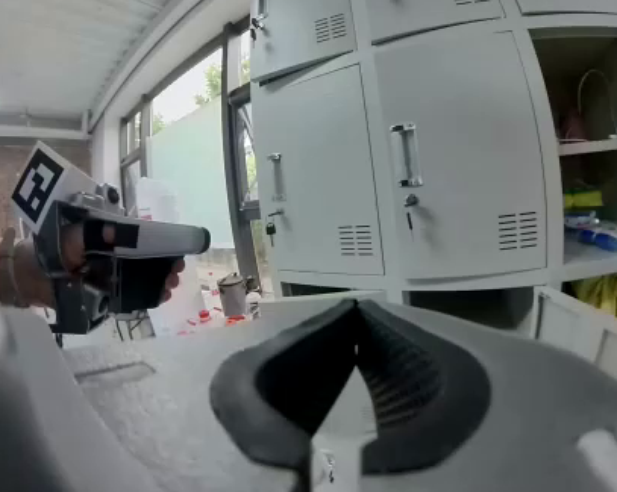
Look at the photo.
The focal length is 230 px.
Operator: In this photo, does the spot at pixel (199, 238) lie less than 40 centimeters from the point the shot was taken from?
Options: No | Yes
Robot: Yes
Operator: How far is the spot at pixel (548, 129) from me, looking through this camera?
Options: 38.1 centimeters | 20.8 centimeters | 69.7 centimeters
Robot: 20.8 centimeters
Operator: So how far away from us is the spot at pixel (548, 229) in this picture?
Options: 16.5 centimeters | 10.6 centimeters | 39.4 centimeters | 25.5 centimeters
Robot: 25.5 centimeters
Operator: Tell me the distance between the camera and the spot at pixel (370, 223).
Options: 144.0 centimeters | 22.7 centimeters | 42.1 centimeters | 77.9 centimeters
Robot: 42.1 centimeters
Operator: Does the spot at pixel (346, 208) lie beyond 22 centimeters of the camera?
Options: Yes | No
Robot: Yes
